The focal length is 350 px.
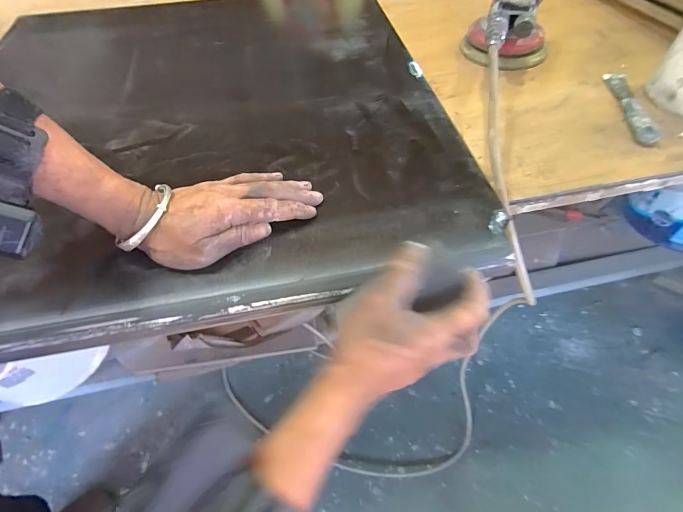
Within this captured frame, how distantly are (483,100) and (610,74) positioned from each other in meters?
0.17

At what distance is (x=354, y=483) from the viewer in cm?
84.9

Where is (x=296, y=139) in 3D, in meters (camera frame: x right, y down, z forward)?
(-0.048, -0.124, 0.377)

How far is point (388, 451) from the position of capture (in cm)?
88.8

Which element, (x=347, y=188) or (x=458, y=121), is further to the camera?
(x=458, y=121)

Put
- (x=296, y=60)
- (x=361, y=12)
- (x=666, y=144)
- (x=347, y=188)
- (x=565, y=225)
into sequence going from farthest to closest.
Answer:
1. (x=565, y=225)
2. (x=361, y=12)
3. (x=296, y=60)
4. (x=666, y=144)
5. (x=347, y=188)

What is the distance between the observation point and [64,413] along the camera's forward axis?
0.97 m

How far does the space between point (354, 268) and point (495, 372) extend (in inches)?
34.47

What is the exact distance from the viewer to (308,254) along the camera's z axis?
0.30 m

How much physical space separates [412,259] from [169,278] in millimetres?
192

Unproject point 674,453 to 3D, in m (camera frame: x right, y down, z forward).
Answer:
(0.801, 0.475, 0.853)

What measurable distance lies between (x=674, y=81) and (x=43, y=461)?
142.2 centimetres

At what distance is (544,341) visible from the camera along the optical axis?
104.3 centimetres

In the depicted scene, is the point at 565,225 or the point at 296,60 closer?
the point at 296,60

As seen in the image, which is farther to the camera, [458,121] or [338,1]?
[338,1]

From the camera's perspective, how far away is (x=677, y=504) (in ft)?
2.55

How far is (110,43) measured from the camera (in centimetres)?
51.5

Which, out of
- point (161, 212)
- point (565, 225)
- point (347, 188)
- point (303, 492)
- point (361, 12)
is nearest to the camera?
point (303, 492)

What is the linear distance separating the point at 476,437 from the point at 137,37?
1080 millimetres

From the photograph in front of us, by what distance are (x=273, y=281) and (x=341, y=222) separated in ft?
0.26

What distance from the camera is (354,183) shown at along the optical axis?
33.8 centimetres

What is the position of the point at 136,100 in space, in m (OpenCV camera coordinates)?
(-0.246, -0.186, 0.425)

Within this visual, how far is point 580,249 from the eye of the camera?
0.93 meters
